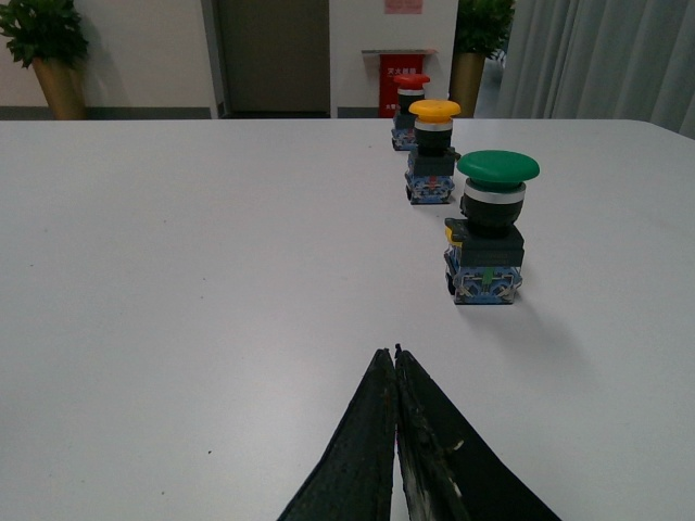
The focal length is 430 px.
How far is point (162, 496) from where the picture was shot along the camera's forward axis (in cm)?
15.4

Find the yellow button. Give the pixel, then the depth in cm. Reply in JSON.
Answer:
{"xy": [433, 153], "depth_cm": 33.6}

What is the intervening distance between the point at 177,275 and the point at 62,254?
0.094 metres

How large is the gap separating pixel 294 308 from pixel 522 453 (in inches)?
5.31

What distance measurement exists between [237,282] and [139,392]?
3.60 inches

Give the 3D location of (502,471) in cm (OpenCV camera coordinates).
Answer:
(2.3, 3.1, 6.4)

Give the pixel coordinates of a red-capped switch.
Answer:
(408,103)

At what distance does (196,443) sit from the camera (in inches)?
6.77

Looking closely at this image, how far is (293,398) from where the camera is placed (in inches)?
7.50

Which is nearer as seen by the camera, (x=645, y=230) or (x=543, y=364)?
(x=543, y=364)

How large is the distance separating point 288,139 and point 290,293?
0.320 metres

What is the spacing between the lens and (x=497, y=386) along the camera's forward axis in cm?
19.5

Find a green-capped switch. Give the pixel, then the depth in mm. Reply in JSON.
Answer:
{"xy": [491, 228], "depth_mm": 218}

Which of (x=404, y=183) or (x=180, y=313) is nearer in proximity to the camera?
(x=180, y=313)

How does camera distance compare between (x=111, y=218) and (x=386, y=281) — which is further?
(x=111, y=218)

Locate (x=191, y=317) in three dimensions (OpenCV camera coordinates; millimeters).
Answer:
(-87, 29, 240)

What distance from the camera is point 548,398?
189 mm

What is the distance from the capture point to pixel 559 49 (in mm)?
1387

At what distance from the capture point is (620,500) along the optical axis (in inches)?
5.98

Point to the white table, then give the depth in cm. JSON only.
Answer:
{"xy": [217, 271], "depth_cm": 27.9}

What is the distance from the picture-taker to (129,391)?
0.195 metres
